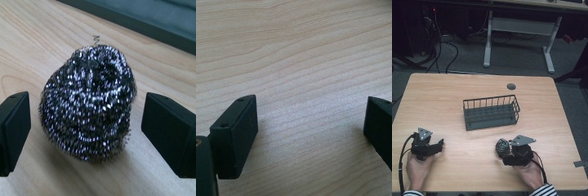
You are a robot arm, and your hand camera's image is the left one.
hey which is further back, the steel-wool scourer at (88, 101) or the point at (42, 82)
The point at (42, 82)

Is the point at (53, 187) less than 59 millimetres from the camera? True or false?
False

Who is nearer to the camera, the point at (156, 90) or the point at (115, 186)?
The point at (115, 186)

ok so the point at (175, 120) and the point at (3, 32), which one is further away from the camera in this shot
The point at (3, 32)

